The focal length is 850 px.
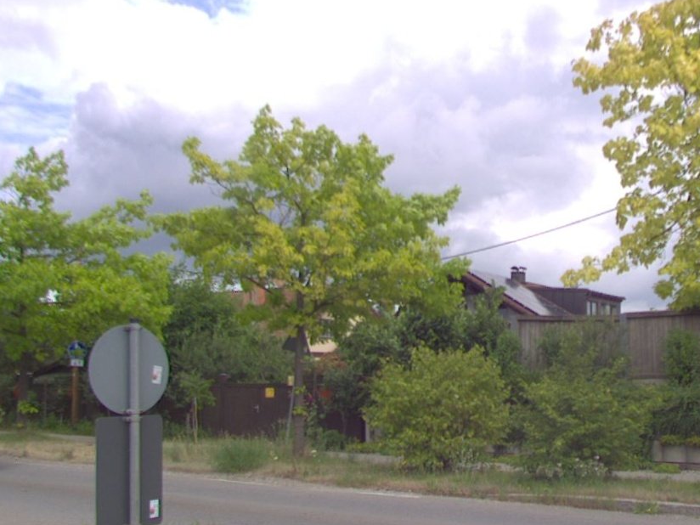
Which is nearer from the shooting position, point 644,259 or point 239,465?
point 644,259

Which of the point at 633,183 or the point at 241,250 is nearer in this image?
the point at 633,183

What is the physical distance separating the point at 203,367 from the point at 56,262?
23.6 ft

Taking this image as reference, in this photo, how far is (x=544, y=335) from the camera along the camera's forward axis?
19.7m

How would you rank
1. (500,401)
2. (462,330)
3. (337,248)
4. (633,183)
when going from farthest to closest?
(462,330)
(337,248)
(500,401)
(633,183)

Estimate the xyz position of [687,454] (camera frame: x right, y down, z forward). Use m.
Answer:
(6.51, 3.58, 15.42)

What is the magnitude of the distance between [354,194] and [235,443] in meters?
4.38

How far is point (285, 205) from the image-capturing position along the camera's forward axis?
1591cm

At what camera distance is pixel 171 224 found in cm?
1478

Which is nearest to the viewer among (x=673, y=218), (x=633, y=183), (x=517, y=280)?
(x=673, y=218)

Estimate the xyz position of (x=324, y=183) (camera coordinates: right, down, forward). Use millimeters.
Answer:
(-432, -1482, 17145)

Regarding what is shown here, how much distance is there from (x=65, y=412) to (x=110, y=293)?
1149cm

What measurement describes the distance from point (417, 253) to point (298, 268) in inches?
82.7

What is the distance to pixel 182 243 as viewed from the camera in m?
14.8

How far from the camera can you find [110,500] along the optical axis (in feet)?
37.5

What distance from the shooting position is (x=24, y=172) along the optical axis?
22.8 metres

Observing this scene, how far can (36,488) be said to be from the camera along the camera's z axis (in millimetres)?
13158

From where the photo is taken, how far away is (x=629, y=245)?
9.77 metres

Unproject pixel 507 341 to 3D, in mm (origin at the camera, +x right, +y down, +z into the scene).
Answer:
(3753, 1785, 19783)

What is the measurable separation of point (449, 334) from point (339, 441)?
12.6ft

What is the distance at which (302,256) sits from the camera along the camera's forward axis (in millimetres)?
14735

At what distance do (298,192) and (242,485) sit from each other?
5077 mm

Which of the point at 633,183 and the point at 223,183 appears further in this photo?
the point at 223,183
